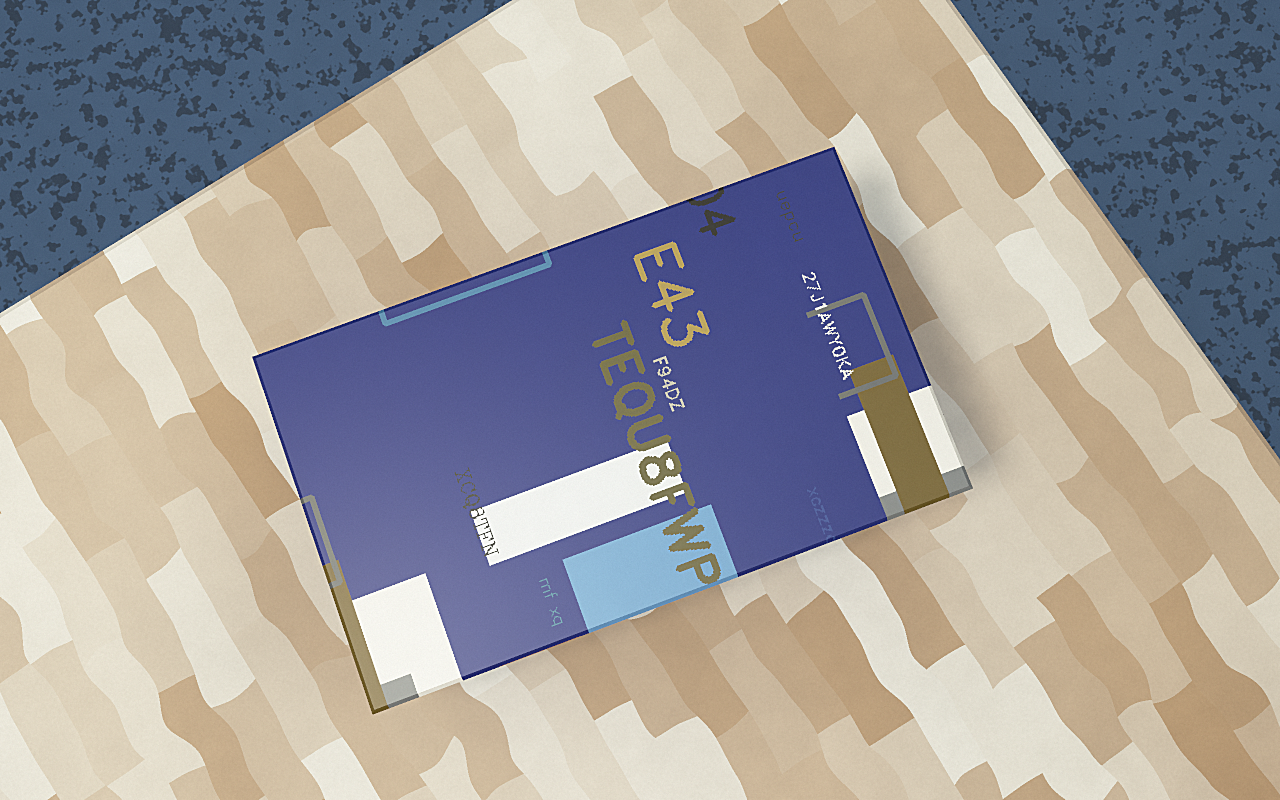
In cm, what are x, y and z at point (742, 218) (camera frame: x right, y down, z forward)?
(2.1, -3.7, 27.3)

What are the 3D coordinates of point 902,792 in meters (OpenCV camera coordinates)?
(0.063, 0.094, 0.318)

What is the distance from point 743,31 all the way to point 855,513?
0.14 meters

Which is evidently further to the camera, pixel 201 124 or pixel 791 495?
pixel 201 124

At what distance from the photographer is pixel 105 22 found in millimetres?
1224

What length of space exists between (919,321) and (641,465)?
4.04 inches

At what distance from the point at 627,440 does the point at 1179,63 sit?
1121mm

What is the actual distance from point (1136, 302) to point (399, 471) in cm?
19.0

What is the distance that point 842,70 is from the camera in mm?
343

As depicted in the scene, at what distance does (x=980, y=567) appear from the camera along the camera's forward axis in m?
0.33

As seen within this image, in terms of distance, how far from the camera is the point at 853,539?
1.070 feet

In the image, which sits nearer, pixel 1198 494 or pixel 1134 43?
pixel 1198 494

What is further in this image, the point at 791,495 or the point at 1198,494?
the point at 1198,494

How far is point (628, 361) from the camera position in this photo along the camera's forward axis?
269 millimetres

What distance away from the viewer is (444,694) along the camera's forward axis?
0.32 m

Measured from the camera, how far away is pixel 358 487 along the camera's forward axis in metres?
0.27

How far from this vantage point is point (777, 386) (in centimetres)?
26.8

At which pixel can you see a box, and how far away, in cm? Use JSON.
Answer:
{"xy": [607, 428], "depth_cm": 26.7}
